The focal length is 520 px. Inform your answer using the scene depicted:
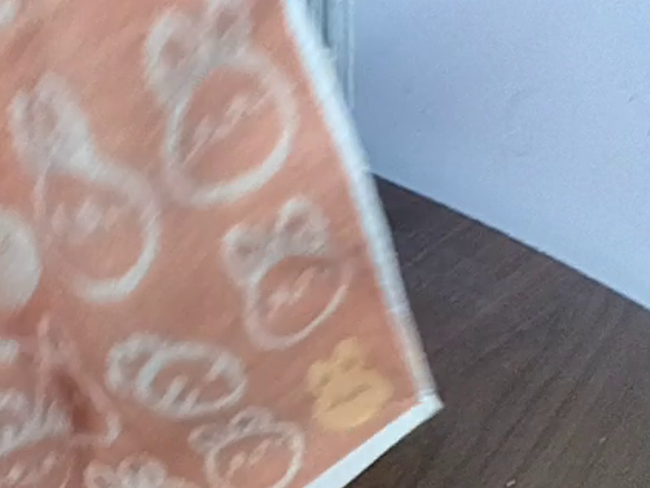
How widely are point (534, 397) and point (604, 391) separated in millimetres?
56

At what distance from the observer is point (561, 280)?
42.1 cm

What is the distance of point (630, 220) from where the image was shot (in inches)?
17.47

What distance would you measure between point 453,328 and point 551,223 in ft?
0.734

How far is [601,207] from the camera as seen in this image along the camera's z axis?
0.464 meters

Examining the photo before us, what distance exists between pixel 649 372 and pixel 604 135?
22.4 centimetres

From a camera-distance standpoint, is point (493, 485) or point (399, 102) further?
point (399, 102)

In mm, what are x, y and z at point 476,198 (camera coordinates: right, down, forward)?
(172, -53, 575)

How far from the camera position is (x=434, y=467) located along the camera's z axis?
265 mm

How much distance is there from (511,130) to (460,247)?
0.152 m

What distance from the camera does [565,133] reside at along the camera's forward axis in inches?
18.45

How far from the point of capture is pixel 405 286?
0.407m

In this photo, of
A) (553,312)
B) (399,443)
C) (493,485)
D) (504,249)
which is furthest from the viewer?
(504,249)

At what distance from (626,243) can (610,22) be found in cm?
20.7

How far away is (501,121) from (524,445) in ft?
1.148

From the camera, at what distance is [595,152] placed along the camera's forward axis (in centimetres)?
45.1

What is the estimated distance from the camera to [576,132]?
458 millimetres

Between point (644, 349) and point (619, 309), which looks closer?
point (644, 349)

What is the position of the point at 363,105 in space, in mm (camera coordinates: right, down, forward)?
(50, -176, 647)

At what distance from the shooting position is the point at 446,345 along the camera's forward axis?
0.350 meters

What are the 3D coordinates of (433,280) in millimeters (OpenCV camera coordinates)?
(88, 29, 415)

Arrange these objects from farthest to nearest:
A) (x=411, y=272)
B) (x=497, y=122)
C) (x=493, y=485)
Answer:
1. (x=497, y=122)
2. (x=411, y=272)
3. (x=493, y=485)

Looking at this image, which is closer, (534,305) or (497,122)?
(534,305)
